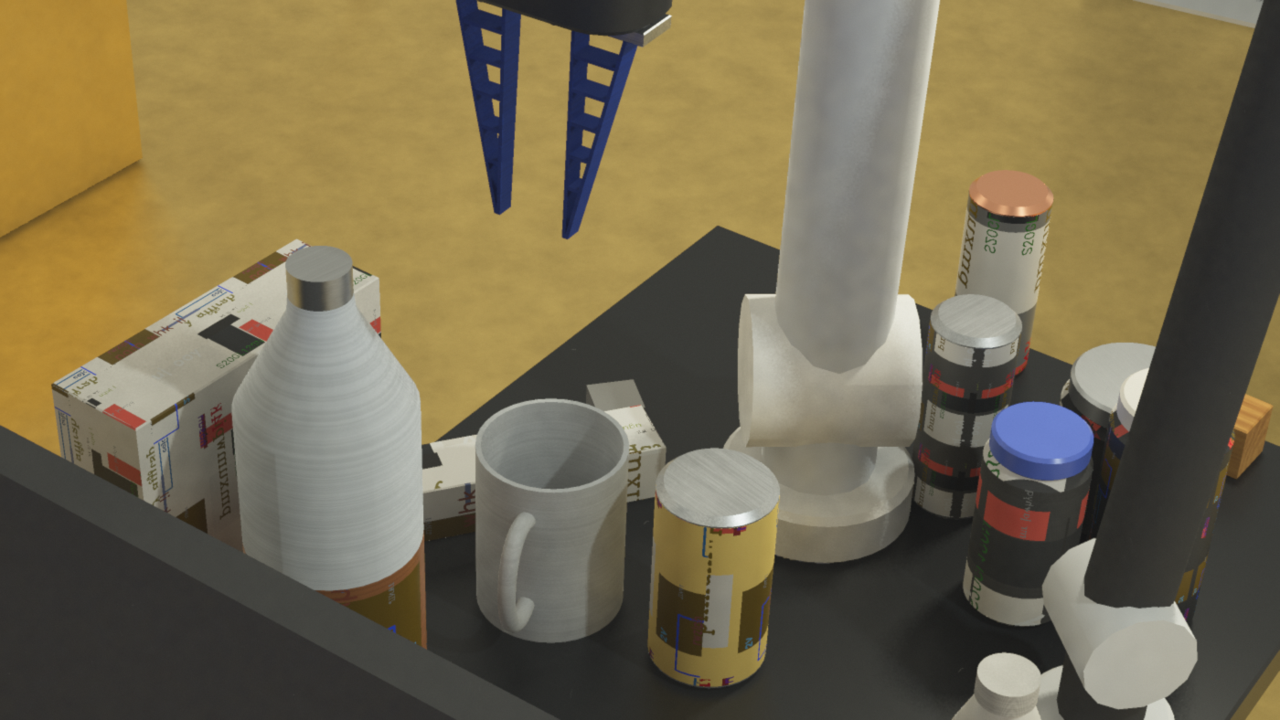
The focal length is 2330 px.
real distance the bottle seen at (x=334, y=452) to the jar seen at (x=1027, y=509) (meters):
0.41
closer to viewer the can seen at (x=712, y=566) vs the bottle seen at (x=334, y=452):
bottle
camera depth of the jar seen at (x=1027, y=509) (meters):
1.27
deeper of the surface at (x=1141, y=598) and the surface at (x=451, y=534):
surface at (x=451, y=534)
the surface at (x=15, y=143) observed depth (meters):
2.69
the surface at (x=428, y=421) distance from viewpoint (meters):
2.47
